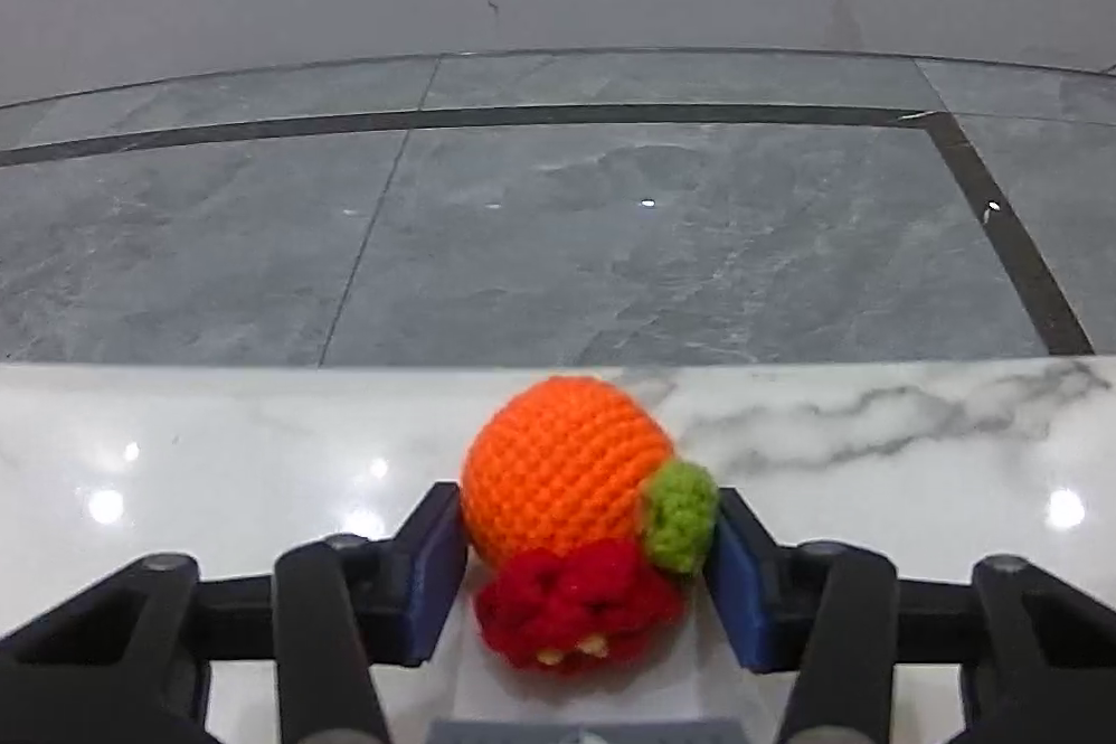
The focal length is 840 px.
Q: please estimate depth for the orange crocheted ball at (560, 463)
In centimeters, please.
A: 12.8
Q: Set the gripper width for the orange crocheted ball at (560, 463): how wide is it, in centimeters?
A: 3.5
